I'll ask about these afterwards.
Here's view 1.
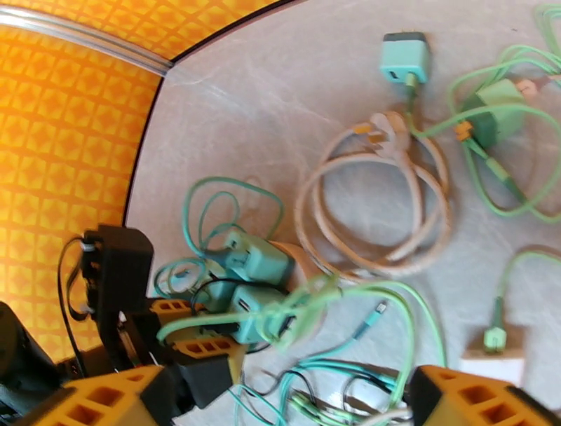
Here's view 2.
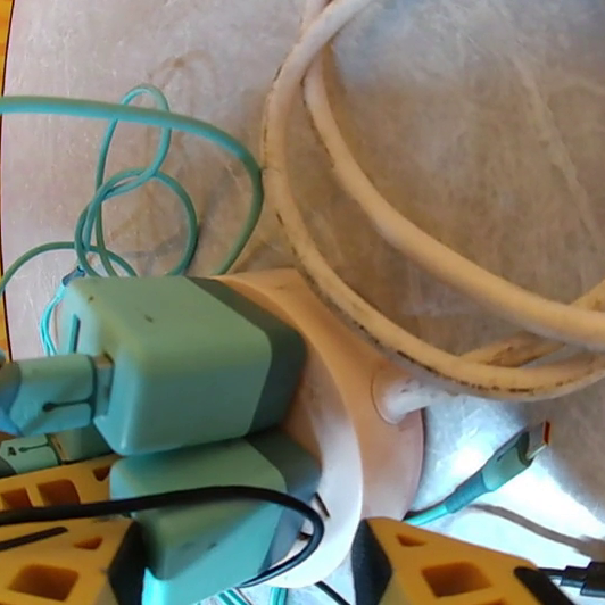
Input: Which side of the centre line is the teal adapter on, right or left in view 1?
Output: right
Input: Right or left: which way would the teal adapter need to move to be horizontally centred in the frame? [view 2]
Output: right
